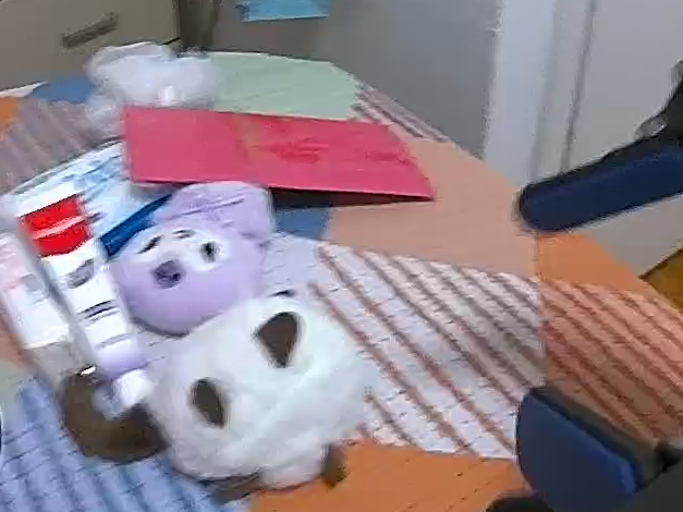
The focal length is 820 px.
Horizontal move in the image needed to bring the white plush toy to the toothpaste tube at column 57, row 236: left.
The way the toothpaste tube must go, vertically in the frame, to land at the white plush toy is down.
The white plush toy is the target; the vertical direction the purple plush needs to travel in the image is down.
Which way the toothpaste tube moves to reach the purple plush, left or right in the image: right.
